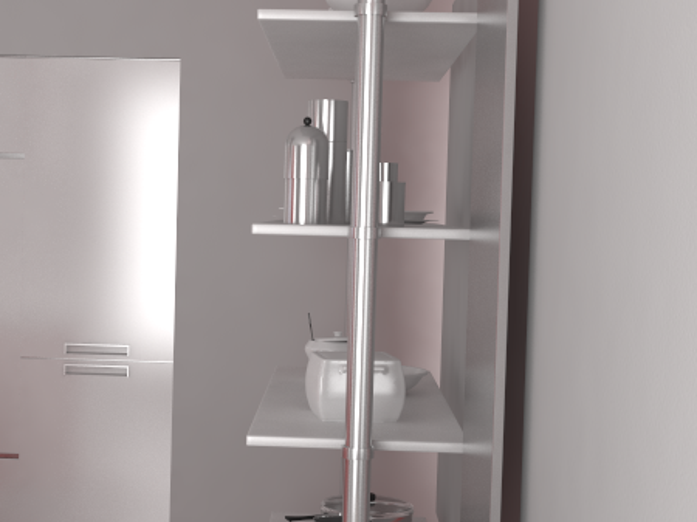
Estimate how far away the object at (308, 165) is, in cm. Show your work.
Endpoints: (306, 117), (306, 225)
Actual size ≈ 27.6 cm
Apparent size = 225 - 117 = 108 px
Focal length ≈ 1370 px
Depth = focal length × actual size / apparent size = 1370 × 27.6 / 108 = 350.1 cm
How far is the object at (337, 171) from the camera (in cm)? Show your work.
Endpoints: (328, 98), (328, 222)
Actual size ≈ 33.5 cm
Apparent size = 222 - 98 = 124 px
Depth = focal length × actual size / apparent size = 1370 × 33.5 / 124 = 370.1 cm
